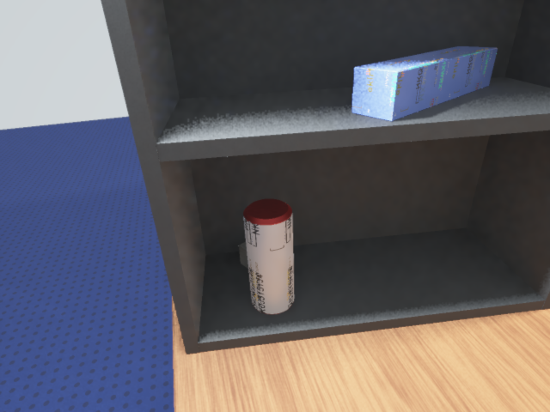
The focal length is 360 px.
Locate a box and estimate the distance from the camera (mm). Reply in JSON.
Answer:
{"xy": [420, 81], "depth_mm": 318}

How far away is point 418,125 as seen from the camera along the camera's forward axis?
11.99 inches

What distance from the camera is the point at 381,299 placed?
44.4 cm

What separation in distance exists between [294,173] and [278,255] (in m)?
0.148

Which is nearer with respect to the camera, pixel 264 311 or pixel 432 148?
pixel 264 311

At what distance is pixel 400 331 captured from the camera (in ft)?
1.376

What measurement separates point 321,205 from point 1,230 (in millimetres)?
2100

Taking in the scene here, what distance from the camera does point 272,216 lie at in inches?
14.54

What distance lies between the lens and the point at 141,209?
2083 mm

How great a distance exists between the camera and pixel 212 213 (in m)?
0.509

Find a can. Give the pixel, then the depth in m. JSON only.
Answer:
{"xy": [270, 255], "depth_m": 0.383}

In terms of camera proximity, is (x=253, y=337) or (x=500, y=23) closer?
(x=253, y=337)

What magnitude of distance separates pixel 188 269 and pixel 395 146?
12.54 inches

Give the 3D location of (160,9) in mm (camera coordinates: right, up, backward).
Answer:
(-115, 197, -359)

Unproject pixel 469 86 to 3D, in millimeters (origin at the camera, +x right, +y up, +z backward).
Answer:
(210, 129, -386)

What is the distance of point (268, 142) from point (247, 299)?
236 mm

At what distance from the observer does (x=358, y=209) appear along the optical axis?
53.5 centimetres

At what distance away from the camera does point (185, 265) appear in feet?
1.194

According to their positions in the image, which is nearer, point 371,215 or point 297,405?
point 297,405
